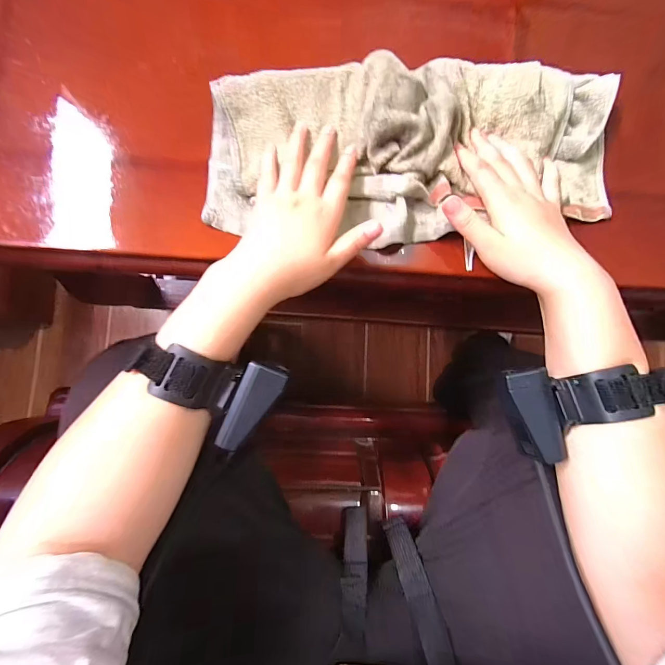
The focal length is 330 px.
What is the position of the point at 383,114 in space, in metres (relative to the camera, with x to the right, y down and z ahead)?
(0.041, -0.176, 0.266)

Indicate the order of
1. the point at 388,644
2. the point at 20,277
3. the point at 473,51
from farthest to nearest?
1. the point at 20,277
2. the point at 473,51
3. the point at 388,644

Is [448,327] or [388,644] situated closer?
[388,644]

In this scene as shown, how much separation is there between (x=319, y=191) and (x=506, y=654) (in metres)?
0.397

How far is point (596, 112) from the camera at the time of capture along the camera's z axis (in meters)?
0.292

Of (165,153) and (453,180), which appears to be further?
(165,153)

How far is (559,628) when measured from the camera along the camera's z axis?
249mm

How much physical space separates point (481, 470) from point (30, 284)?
0.834m

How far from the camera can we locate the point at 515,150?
0.941ft

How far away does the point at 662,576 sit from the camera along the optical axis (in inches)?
8.25

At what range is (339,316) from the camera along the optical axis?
75.1 centimetres

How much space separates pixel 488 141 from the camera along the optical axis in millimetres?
297

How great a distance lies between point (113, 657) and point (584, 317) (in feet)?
1.131

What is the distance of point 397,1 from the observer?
0.333m

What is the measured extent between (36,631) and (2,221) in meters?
0.302

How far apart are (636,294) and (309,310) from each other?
0.708 meters

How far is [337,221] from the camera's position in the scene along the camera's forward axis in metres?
0.265

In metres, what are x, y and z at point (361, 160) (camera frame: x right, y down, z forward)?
(0.025, -0.152, 0.290)

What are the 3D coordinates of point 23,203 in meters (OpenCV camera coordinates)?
(-0.277, -0.115, 0.295)

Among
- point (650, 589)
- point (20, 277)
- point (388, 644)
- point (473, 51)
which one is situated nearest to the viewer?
point (650, 589)

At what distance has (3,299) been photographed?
0.581m

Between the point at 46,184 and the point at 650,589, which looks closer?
the point at 650,589

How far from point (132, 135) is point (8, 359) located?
646 millimetres
